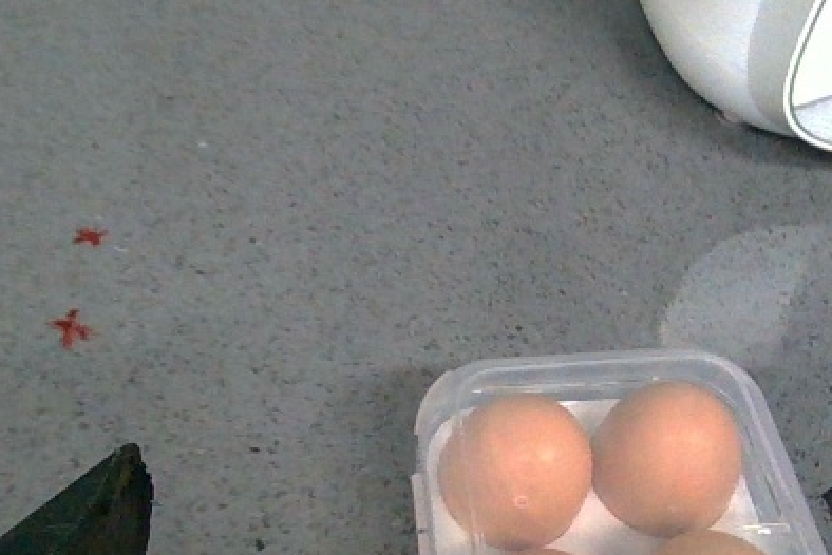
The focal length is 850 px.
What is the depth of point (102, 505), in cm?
8.5
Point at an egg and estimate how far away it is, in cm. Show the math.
Location: (514, 473)
Opposite edges: (515, 395), (515, 547)
Size in pixels = 547 - 395 = 152 px
Physical size ≈ 4.0 cm
Distance from the camera = focal length · physical size / size in pixels = 850 · 4.0 / 152 = 22.4 cm
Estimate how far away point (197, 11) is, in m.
0.45
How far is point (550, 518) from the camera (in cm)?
21.6
